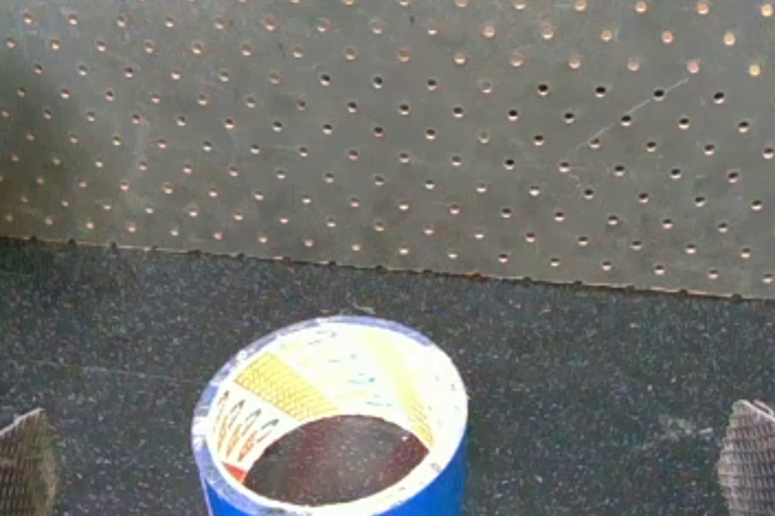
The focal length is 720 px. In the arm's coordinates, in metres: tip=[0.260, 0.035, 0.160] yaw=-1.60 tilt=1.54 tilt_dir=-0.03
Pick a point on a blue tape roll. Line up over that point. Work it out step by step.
Blue tape roll: at (330, 440)
Where the gripper would land: below the picture
Error right in the picture ≈ -0.028 m
Error up in the picture ≈ 0.127 m
Picture right, in the arm's axes = (cos(yaw), sin(yaw)) = (cos(-1.60), sin(-1.60)) = (-0.029, -1.000)
Picture up, in the arm's axes = (-sin(yaw), cos(yaw)) = (1.000, -0.029)
Move = error right × picture right + error up × picture up = -0.028 × (-0.029, -1.000) + 0.127 × (1.000, -0.029) = (0.128, 0.024) m
Target = tip + move = (0.260, 0.035) + (0.128, 0.024) = (0.388, 0.059) m
Distance to move = √(0.128² + 0.024²) = 0.130 m
Lined up already (within 0.02 m)? 0.130 ≥ 0.02, so no
